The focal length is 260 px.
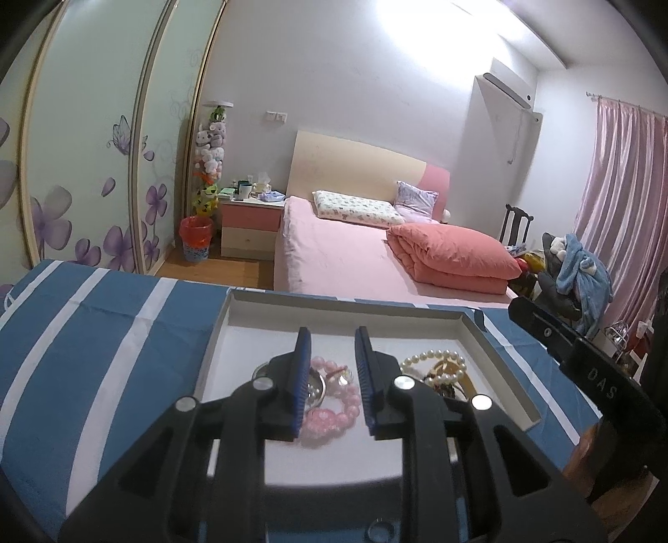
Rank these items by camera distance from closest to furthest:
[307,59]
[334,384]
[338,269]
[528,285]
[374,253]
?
[334,384] < [338,269] < [374,253] < [307,59] < [528,285]

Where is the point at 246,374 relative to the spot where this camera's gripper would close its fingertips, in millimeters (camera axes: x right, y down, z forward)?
(-82, 61, 89)

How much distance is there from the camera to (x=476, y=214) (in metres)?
2.518

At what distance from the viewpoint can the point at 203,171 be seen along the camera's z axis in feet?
5.484

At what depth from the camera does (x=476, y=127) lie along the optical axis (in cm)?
204.8

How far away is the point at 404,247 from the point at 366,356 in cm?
140.5

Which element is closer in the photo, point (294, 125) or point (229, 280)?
point (229, 280)

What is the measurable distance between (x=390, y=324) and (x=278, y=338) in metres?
0.144

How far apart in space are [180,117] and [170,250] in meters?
1.039

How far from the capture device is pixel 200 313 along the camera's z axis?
10.80 inches

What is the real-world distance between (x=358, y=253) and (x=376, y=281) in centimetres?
27.0

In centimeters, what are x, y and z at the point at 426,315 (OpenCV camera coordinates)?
(12.8, 6.0, 33.6)

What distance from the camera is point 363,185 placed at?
2.088 m

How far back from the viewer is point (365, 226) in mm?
1805

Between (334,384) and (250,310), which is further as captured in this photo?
(250,310)

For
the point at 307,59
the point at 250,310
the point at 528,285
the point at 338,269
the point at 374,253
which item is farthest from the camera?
the point at 528,285

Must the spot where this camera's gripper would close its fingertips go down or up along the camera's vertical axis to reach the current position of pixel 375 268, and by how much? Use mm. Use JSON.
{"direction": "up", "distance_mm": 53}

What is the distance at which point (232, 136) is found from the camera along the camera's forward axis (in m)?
1.752

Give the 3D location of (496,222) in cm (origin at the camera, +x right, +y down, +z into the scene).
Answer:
(197.6, -60.7, 261.9)

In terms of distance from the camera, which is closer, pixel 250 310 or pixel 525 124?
pixel 250 310

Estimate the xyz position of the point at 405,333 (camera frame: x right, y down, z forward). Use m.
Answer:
(0.095, 0.080, 0.325)

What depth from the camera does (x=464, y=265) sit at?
3.753 ft

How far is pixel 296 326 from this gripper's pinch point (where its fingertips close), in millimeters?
171

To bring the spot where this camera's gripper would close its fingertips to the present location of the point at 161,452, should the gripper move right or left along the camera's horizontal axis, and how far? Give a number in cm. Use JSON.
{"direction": "left", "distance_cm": 4.7}

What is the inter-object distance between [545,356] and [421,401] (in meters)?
0.467

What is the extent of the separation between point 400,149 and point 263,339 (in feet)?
7.379

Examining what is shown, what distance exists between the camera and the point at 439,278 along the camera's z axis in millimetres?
1194
